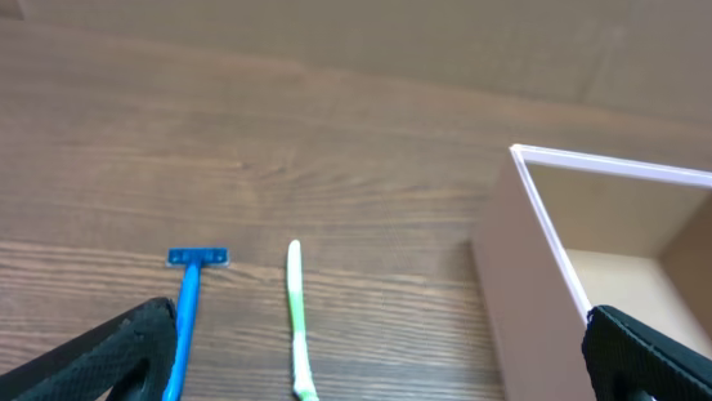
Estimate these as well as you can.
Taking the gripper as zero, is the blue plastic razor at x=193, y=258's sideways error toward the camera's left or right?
left
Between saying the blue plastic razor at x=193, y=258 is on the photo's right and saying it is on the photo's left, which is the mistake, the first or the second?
the first
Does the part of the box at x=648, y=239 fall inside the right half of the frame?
yes
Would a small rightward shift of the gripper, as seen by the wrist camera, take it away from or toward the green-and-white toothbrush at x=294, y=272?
away from
